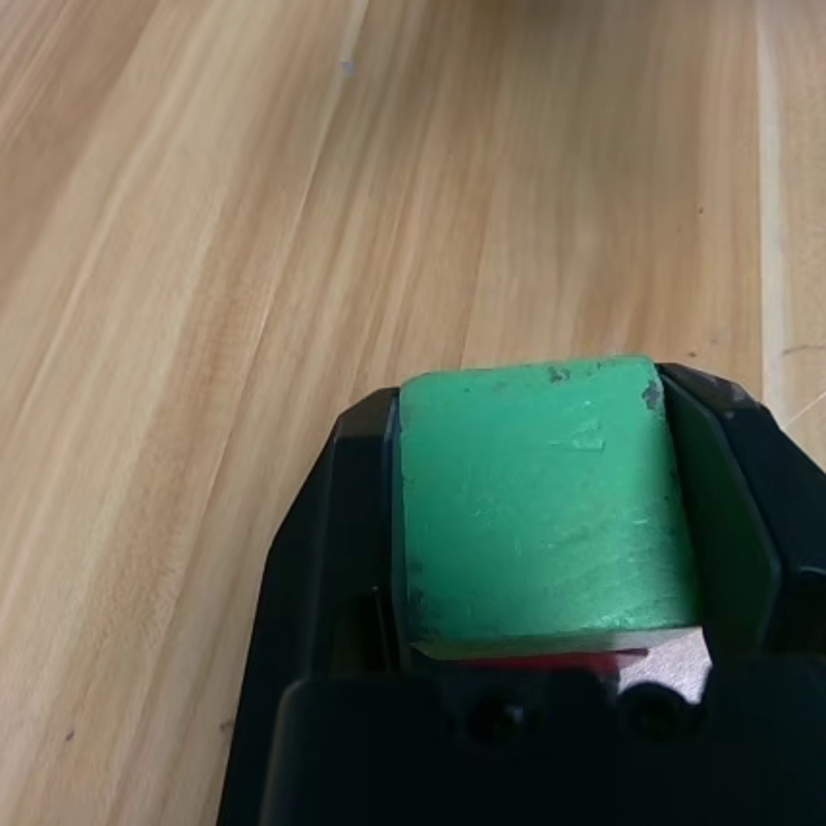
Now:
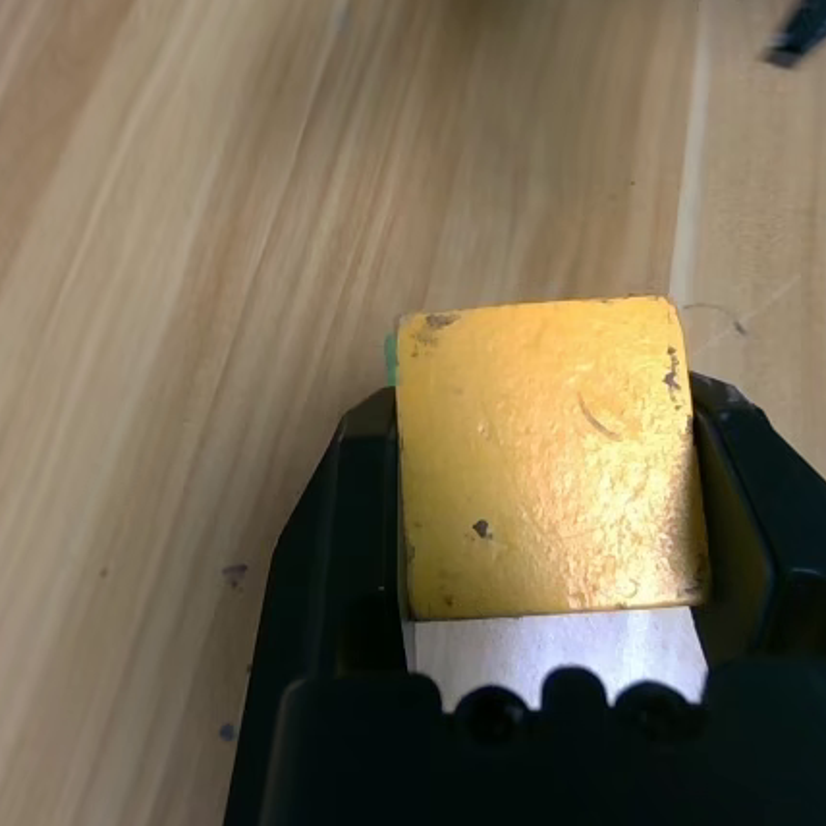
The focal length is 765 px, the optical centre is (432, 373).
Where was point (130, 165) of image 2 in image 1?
[115, 238]
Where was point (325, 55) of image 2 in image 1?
[331, 103]
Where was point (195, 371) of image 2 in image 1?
[187, 469]
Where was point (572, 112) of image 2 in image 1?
[619, 139]
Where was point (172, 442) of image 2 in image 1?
[158, 559]
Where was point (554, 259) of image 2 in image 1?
[615, 306]
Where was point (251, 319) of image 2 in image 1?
[253, 402]
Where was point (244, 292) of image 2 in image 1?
[244, 371]
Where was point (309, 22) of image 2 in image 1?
[313, 71]
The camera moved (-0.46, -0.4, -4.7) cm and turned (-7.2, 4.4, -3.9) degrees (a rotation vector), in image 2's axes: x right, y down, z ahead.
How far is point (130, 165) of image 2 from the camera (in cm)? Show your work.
Match in image 1: (115, 238)
Lens distortion: small
Without the rotation = (115, 238) rotated by (7.2, -4.4, 3.9) degrees = (46, 104)
Disparity in x = 46 - 130 = -84 px
Pixels from centre = 46 - 432 = -386 px
Depth = (focal length * move right - pixels from centre * move ahead) / disparity = (765 * (-0.46) - (-386) * (-4.7)) / (-84) = (-351.9 - 1814.2) / (-84) = -2166.1 / (-84) = 25.8 cm
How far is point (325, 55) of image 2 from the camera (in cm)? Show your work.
Match in image 1: (331, 103)
Lens distortion: small
Without the rotation = (331, 103) rotated by (7.2, -4.4, 3.9) degrees = (286, -24)
Disparity in y = -24 - 55 = -79 px
Pixels from centre = -24 - 373 = -397 px
Depth = (focal length * move down - pixels from centre * move ahead) / disparity = (765 * (-0.4) - (-397) * (-4.7)) / (-79) = (-306 - 1865.9) / (-79) = -2171.9 / (-79) = 27.5 cm
